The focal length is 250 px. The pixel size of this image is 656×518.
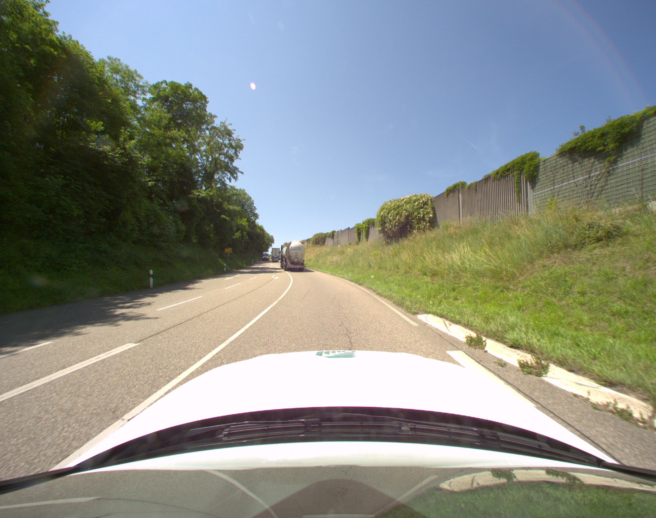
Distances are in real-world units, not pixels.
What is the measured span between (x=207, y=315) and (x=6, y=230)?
38.2 ft

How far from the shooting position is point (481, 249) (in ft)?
31.6

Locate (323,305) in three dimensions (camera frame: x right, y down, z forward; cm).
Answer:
(-30, 151, 782)

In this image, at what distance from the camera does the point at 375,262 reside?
20210 mm

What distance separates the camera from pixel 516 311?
519cm

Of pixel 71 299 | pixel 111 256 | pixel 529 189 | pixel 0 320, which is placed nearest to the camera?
pixel 0 320

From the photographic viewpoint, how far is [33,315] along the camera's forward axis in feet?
21.9

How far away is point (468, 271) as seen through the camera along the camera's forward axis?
30.6ft

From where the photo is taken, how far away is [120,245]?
15730 mm

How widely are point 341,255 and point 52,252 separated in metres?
29.7

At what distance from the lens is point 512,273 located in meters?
7.73

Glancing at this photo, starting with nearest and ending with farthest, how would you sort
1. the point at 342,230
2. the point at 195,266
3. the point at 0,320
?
the point at 0,320 → the point at 195,266 → the point at 342,230

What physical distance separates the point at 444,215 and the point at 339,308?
1494 centimetres

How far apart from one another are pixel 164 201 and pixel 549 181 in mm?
32385

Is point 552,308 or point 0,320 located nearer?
point 552,308

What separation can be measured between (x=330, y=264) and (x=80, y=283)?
2797 centimetres

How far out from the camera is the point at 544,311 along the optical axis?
5.39 metres

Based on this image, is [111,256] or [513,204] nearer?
[513,204]

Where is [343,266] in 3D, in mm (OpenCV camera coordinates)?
(1341, 1067, 29121)

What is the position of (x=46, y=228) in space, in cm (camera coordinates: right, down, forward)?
(-1395, -141, 1196)

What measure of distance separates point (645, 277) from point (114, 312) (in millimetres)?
13226

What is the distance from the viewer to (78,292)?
34.6 feet

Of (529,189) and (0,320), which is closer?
(0,320)
